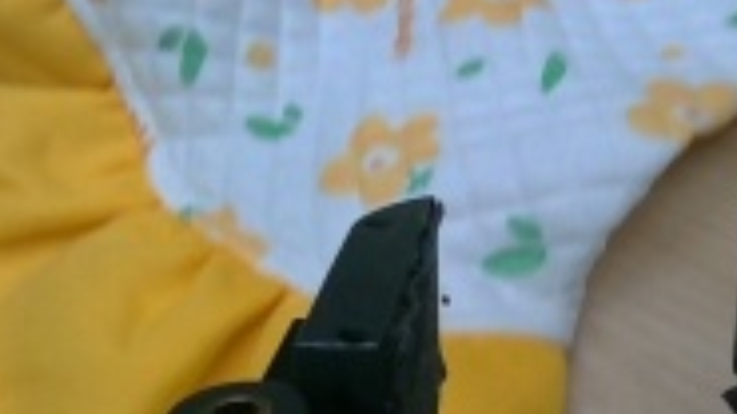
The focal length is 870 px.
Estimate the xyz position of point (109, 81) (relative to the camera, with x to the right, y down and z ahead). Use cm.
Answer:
(-6.6, -3.3, 24.1)

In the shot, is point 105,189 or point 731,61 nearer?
point 731,61

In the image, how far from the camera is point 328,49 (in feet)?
0.772

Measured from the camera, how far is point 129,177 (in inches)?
8.71

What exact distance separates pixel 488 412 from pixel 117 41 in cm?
13.7

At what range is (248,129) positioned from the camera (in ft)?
0.733

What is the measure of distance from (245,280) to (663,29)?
11.8 centimetres

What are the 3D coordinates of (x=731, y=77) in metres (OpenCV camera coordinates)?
(0.086, -0.031, 0.195)

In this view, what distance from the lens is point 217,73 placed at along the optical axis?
233 mm

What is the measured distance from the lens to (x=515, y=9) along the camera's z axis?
22.4 centimetres

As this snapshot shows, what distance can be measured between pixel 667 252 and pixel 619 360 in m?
0.028

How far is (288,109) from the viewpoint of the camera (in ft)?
0.740

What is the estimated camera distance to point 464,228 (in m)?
0.187

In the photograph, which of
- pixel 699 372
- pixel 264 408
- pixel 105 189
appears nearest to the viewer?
pixel 264 408

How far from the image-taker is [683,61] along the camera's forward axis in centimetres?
20.2

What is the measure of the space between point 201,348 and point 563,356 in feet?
0.239

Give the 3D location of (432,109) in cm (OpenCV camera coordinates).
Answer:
(1.6, -2.4, 21.1)

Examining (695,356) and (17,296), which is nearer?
(695,356)

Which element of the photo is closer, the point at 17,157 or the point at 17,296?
the point at 17,296

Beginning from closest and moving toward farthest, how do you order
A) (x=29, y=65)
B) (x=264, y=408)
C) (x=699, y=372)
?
(x=264, y=408), (x=699, y=372), (x=29, y=65)

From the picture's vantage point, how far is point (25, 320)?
0.194m

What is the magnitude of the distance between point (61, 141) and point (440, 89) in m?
0.095

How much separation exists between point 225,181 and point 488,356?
79 millimetres
